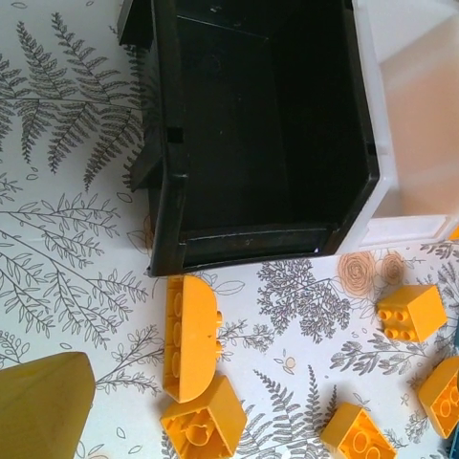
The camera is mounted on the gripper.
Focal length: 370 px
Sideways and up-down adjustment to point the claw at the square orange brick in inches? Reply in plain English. 1 inch to the left and 4 inches down, roughly.
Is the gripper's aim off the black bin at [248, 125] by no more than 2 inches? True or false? True
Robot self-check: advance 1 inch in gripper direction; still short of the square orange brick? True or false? True
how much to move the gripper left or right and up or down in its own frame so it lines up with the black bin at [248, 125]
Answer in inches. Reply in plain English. To line the gripper up with the black bin at [248, 125] in its own frame, it should move 1 inch left and 1 inch up.
